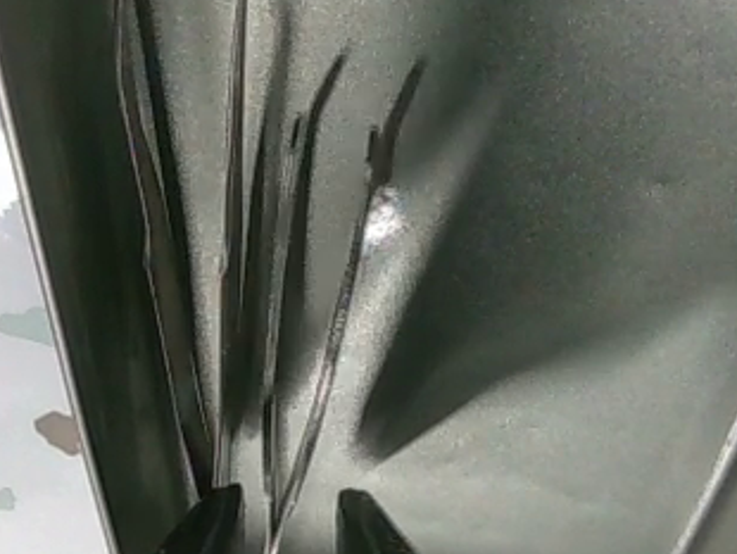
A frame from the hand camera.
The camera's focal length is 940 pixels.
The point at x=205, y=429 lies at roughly 148 mm from the camera.
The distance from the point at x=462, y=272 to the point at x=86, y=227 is 48 mm.
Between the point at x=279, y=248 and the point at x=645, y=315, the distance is 49 mm.
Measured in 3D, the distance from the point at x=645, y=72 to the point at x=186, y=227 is 59 mm.
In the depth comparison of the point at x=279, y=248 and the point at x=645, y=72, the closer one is the point at x=645, y=72.
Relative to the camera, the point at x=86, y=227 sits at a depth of 105 mm.
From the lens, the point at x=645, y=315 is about 125 mm away.
